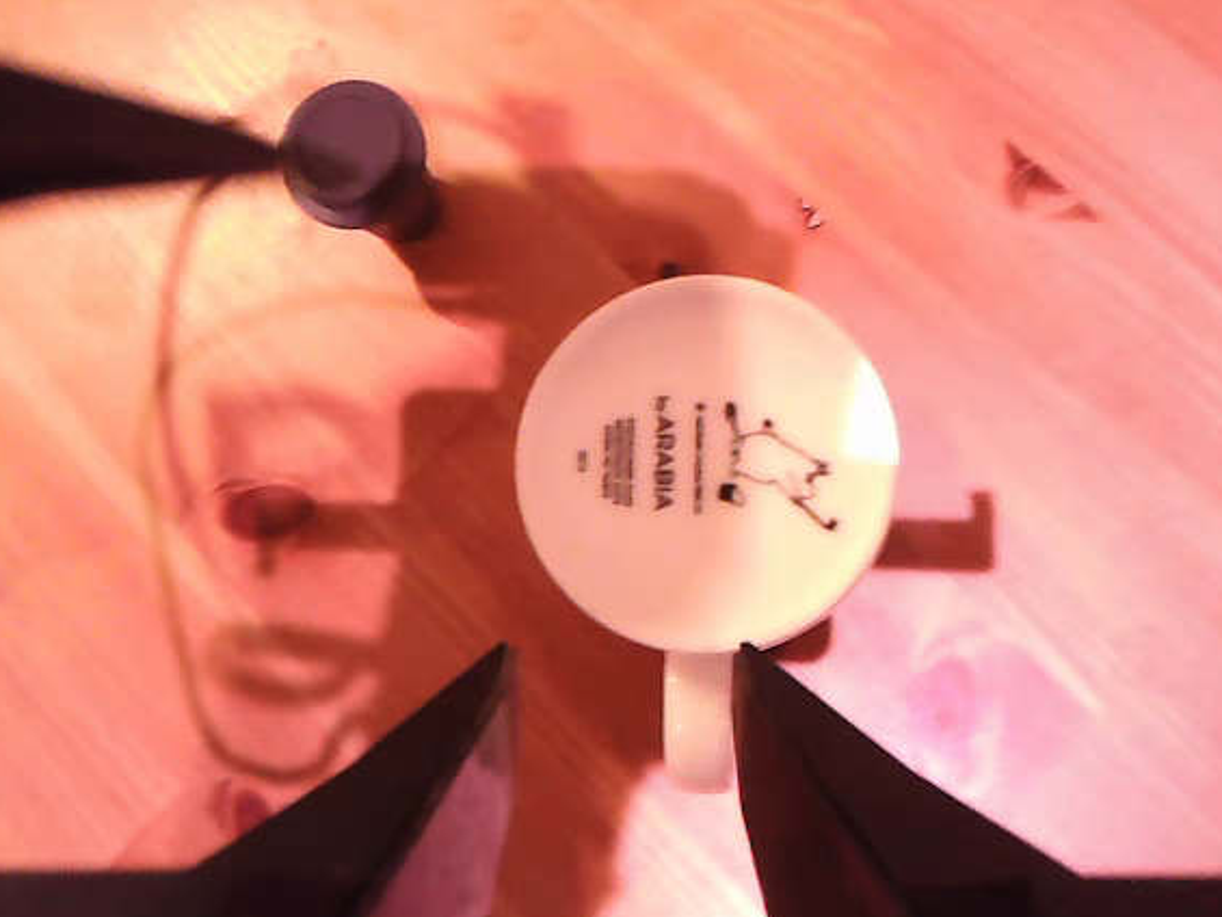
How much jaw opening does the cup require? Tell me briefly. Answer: Roughly 6.8 cm.
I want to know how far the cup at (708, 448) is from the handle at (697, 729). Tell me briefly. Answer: Estimated: 5.3 cm.
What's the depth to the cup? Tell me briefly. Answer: Somewhere near 18.2 cm.
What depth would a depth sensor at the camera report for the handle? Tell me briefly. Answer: I'd estimate 18.5 cm.
